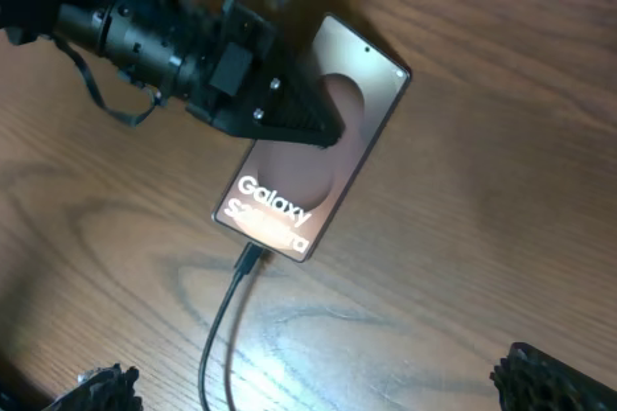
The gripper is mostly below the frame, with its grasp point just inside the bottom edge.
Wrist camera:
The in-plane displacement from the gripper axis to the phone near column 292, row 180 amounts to 0.8 cm to the left and 2.4 cm down.
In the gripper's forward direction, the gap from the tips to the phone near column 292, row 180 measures 23.5 cm.
